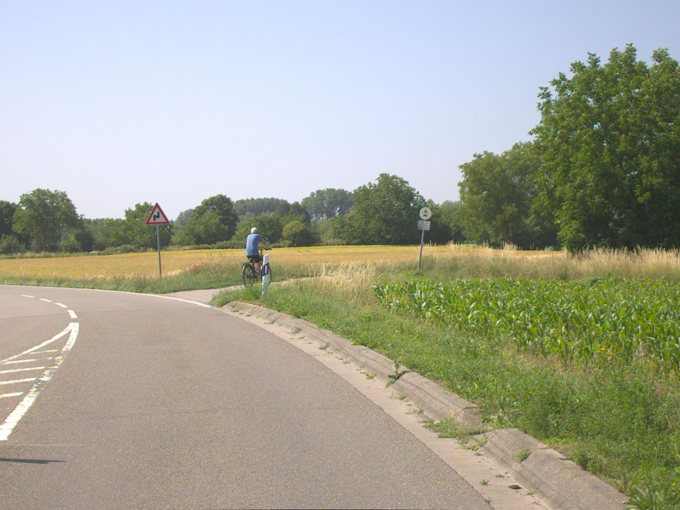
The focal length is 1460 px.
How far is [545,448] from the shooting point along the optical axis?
370 inches

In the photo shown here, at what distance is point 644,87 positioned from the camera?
67.4 meters

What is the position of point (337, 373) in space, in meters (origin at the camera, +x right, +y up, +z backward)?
(-0.03, -1.29, -15.88)

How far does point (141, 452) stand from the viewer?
10045 mm

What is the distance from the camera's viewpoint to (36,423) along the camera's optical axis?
11650 mm

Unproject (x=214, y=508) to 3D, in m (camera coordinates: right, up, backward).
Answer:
(-0.70, -1.40, -8.06)

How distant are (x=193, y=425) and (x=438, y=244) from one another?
40.1 m

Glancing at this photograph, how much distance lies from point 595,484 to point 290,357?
10.1 m

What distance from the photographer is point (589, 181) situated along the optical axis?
69184mm

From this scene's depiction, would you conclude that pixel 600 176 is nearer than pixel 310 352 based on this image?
No

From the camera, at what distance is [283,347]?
19696 mm

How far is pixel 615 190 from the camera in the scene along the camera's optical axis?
70.2 meters

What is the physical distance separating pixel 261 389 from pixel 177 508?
20.8ft

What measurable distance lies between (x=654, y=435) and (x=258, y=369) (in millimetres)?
7723

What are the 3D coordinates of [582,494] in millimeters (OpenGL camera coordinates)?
(1338, -1315, -8063)

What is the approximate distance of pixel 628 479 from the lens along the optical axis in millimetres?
8192

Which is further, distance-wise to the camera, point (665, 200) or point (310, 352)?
point (665, 200)

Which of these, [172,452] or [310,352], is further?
[310,352]

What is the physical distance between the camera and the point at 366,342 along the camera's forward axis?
18184 mm

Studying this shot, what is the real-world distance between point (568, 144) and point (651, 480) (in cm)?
6373

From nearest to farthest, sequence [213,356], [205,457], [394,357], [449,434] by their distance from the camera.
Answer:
[205,457] < [449,434] < [394,357] < [213,356]

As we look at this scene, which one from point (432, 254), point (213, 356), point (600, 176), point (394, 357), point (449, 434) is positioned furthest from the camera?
point (600, 176)

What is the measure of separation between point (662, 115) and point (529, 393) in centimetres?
5981
